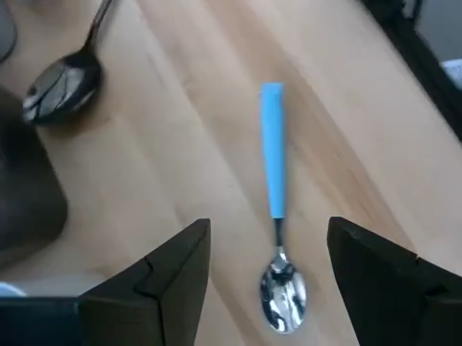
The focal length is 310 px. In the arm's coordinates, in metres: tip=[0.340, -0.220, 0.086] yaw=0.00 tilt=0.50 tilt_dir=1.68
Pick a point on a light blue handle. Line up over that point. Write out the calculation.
Light blue handle: at (274, 183)
Where the gripper would land: (266, 226)
Offset right in the picture ≈ 0.006 m
Offset up in the picture ≈ 0.028 m
Picture right, in the arm's axes = (cos(yaw), sin(yaw)) = (cos(0.00), sin(0.00)) = (1.000, 0.000)
Picture up, in the arm's axes = (-sin(yaw), cos(yaw)) = (0.000, 1.000)
Move = offset right × picture right + offset up × picture up = 0.006 × (1.000, 0.000) + 0.028 × (0.000, 1.000) = (0.006, 0.028) m
Target = tip + move = (0.340, -0.220) + (0.006, 0.028) = (0.346, -0.192) m
Length of the move = √(0.006² + 0.028²) = 0.029 m
Lined up already (within 0.02 m)? 0.029 ≥ 0.02, so no
